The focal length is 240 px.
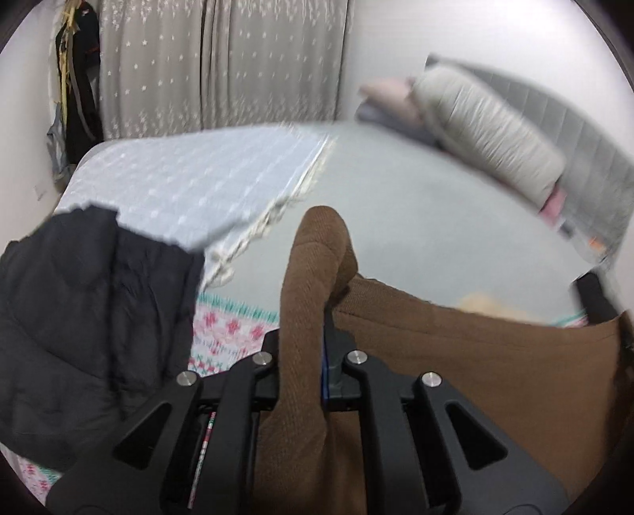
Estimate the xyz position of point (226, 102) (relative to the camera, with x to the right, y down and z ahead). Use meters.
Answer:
(-0.656, -1.195, 1.600)

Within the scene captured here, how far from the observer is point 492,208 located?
576 mm

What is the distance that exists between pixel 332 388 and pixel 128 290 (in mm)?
204

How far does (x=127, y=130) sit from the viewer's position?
1.240 metres

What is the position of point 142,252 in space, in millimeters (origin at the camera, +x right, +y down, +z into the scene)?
(-171, 1, 206)

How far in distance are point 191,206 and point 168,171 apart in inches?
8.29

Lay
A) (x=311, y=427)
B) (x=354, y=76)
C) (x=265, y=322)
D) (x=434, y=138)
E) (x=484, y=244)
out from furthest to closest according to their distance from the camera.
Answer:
(x=354, y=76) > (x=434, y=138) > (x=484, y=244) > (x=265, y=322) > (x=311, y=427)

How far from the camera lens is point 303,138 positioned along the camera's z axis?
79.7 cm

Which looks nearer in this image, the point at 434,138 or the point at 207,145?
the point at 207,145

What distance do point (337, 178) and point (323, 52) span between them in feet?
6.794

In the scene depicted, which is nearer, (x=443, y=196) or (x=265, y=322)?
(x=265, y=322)

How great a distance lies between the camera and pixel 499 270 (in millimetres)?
345

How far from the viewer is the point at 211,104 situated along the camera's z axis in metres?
1.547

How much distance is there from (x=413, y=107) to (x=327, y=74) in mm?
1391

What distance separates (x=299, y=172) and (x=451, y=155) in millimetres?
934

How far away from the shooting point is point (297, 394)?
0.215ft

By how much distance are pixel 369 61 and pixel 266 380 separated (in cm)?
255.4

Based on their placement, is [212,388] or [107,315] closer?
[212,388]

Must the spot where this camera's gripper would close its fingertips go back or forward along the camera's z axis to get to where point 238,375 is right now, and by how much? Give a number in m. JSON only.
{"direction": "back", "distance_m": 0.063}

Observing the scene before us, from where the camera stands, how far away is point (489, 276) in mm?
328

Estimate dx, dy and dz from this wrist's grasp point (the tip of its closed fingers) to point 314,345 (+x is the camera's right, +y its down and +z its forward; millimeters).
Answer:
(2, -3, -52)

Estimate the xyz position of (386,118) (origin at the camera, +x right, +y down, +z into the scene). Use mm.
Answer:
(455, -772, 1212)

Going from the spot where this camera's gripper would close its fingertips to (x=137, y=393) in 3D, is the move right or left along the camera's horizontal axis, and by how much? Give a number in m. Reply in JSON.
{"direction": "left", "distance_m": 0.127}

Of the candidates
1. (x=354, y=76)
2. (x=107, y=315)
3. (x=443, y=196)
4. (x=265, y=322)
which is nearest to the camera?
(x=107, y=315)

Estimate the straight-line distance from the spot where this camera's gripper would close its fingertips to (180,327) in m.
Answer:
0.159

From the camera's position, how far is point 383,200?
487mm

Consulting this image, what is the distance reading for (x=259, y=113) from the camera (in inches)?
71.76
